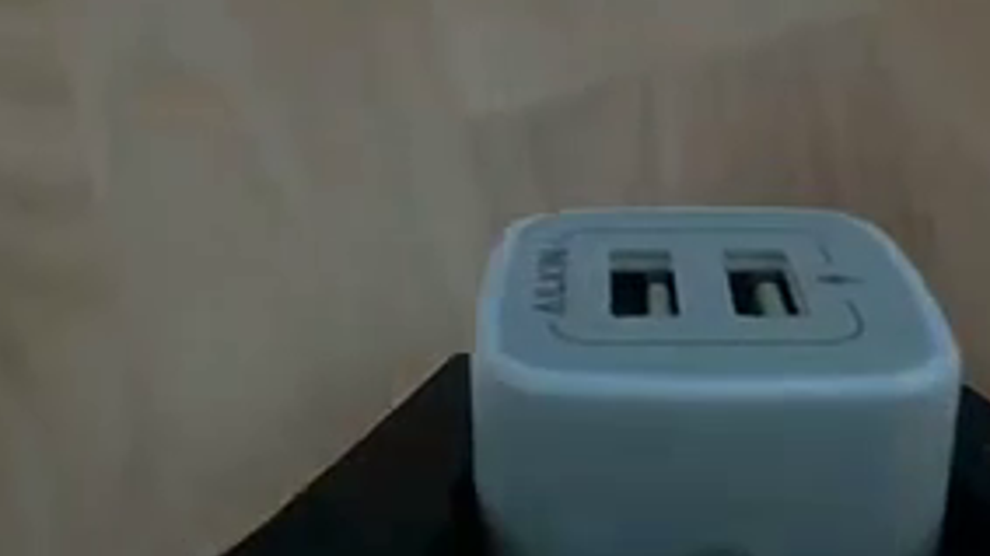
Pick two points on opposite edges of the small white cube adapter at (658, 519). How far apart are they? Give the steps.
True span ≈ 3.0 cm
Edge pixels: (488, 519), (939, 519)
Span in pixels = 939 - 488 = 451 px
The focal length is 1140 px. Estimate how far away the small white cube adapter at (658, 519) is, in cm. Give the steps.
Distance = focal length · true span / span in pixels = 1140 · 3.0 / 451 = 7.6 cm
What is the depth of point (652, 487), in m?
0.07
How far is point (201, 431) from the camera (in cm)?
12.5
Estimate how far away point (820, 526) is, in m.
0.07
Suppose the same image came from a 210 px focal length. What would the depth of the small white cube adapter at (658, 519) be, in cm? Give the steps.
Distance = focal length · true span / span in pixels = 210 · 3.0 / 451 = 1.4 cm
